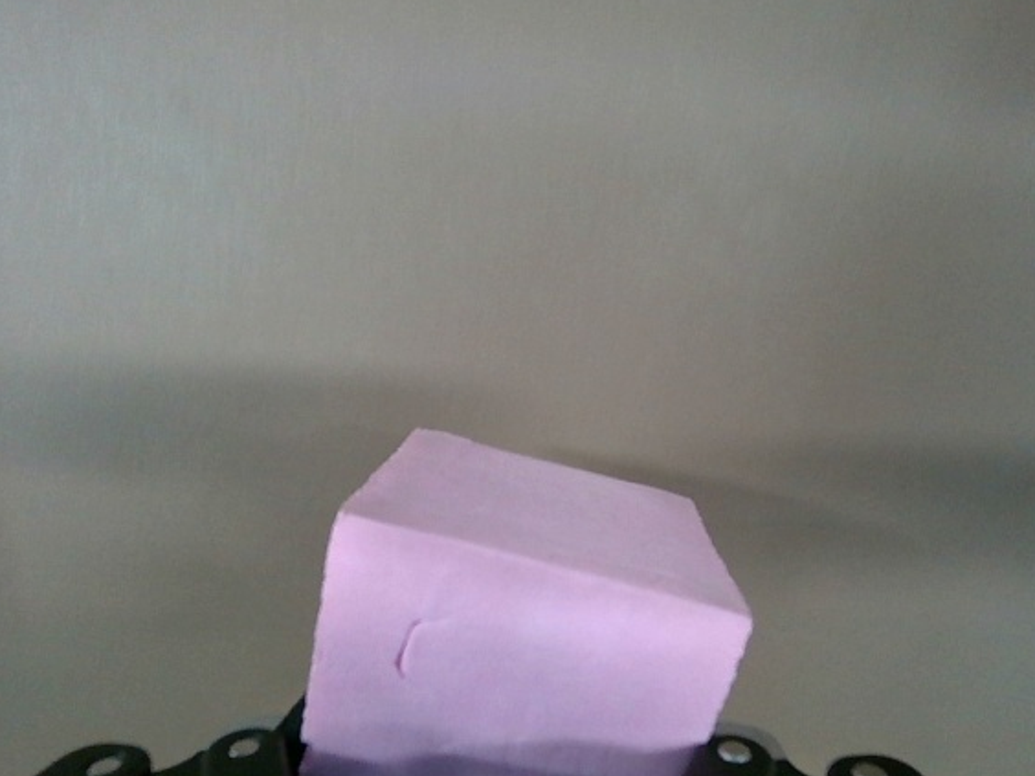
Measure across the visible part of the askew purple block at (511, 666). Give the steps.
Real size ≈ 6.3 cm
Endpoints: (317, 637), (723, 698)
Size in pixels = √((723 - 317)² + (698 - 637)²) = 411 px
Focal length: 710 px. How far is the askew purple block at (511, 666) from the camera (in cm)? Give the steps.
Distance from the camera = focal length × real size / size in pixels = 710 × 6.3 / 411 = 10.9 cm
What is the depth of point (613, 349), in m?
0.209
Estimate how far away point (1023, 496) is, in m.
0.218
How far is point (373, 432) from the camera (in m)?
0.214
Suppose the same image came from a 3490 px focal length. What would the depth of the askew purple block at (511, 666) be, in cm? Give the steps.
Distance from the camera = focal length × real size / size in pixels = 3490 × 6.3 / 411 = 53.5 cm
